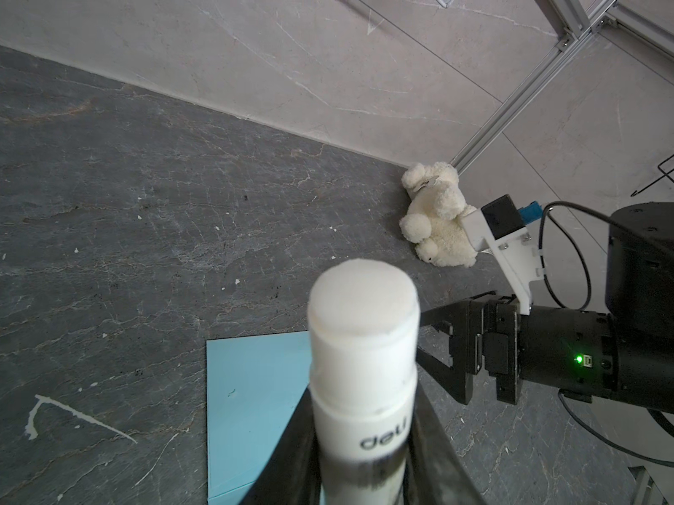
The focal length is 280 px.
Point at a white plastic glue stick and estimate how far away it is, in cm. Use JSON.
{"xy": [363, 299], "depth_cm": 5.6}
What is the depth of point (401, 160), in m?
0.758
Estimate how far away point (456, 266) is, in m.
0.536
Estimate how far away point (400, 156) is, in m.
0.736
